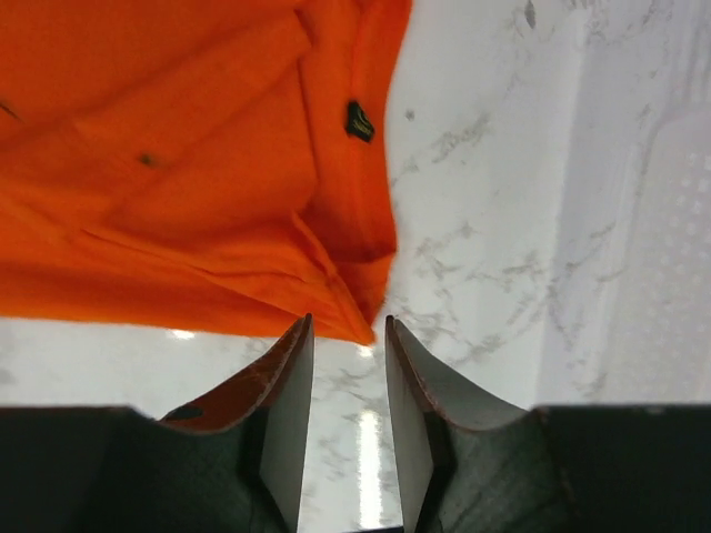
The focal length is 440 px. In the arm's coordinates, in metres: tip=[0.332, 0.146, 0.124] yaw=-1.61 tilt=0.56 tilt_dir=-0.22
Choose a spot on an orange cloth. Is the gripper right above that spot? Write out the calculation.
Orange cloth: pixel (189, 188)
Where the gripper would land: (331, 255)
Error right in the image ≈ -0.073 m
Error up in the image ≈ 0.035 m
Image right, in the arm's axes = (cos(yaw), sin(yaw)) = (cos(-1.61), sin(-1.61)) = (-0.039, -0.999)
Image up, in the arm's axes = (-sin(yaw), cos(yaw)) = (0.999, -0.039)
Move = error right × image right + error up × image up = -0.073 × (-0.039, -0.999) + 0.035 × (0.999, -0.039) = (0.038, 0.072) m
New position = tip + move = (0.332, 0.146) + (0.038, 0.072) = (0.370, 0.218) m
Distance to move = √(0.038² + 0.072²) = 0.081 m
Lined up (within 0.02 m)? 0.081 ≥ 0.02, so no
